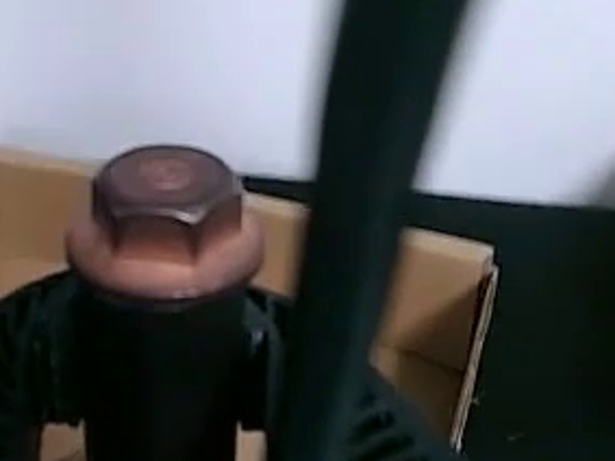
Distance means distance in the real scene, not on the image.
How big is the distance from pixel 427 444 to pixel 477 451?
17.2cm

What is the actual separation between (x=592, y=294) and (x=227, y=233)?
0.707 ft

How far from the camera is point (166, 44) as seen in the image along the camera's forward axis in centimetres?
31.9

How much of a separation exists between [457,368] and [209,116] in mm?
121

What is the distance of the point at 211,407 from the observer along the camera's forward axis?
0.384ft

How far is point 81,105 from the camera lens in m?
0.34

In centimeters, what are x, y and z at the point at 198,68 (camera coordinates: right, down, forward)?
(-3.6, -5.4, 32.3)

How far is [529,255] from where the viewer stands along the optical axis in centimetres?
31.6

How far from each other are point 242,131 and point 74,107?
61 millimetres

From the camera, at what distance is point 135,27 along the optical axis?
0.32 m

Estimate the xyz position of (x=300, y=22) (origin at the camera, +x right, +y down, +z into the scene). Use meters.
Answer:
(-0.002, -0.065, 0.306)

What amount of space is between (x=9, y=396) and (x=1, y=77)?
257mm

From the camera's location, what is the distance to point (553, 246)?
31.9 cm

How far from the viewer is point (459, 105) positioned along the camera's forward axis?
12.49 inches

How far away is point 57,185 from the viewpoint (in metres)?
0.30

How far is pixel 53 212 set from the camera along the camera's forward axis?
0.30m

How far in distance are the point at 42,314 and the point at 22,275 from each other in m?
0.21

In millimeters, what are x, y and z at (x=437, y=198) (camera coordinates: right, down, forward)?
(44, -11, 339)
